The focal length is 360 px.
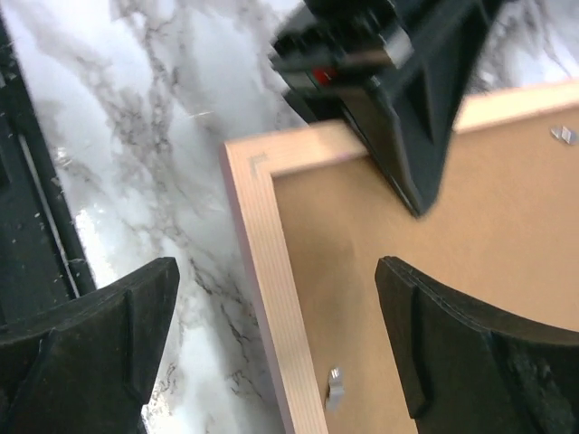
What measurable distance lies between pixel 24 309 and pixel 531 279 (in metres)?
0.32

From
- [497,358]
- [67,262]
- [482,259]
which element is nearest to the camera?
[497,358]

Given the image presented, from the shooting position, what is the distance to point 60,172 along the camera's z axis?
0.25 meters

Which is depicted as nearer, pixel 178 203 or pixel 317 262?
pixel 317 262

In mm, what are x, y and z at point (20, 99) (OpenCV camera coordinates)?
(-192, -84, 248)

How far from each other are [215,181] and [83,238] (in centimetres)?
10.1

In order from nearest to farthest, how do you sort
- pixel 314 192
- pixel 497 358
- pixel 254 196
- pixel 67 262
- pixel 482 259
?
1. pixel 497 358
2. pixel 254 196
3. pixel 314 192
4. pixel 482 259
5. pixel 67 262

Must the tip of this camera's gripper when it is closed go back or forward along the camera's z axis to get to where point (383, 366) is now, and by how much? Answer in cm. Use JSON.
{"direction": "forward", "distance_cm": 2.1}

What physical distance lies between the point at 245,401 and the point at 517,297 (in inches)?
7.67

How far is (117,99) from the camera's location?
26.5 cm

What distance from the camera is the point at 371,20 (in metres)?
0.11

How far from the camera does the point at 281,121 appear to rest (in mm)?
296

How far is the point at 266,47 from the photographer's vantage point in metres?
0.30

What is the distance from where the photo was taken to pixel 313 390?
14.6cm

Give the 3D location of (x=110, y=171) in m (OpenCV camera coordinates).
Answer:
(-0.132, -0.035, 0.257)

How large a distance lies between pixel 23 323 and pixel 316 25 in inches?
5.18

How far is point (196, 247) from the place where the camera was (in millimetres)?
266

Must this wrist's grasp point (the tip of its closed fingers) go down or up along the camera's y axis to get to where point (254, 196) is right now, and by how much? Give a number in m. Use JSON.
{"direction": "up", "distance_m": 0.028}

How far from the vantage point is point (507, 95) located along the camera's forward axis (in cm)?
18.7

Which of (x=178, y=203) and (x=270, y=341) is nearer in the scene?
(x=270, y=341)

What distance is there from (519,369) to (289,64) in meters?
0.13

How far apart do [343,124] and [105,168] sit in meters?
0.19

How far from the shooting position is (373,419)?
0.542ft

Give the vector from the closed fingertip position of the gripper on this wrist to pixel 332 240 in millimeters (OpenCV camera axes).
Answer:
(25, -10, 14)

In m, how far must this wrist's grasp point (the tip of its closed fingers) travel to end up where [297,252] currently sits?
0.01

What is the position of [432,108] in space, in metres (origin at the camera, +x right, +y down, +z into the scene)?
(0.059, -0.046, 0.148)
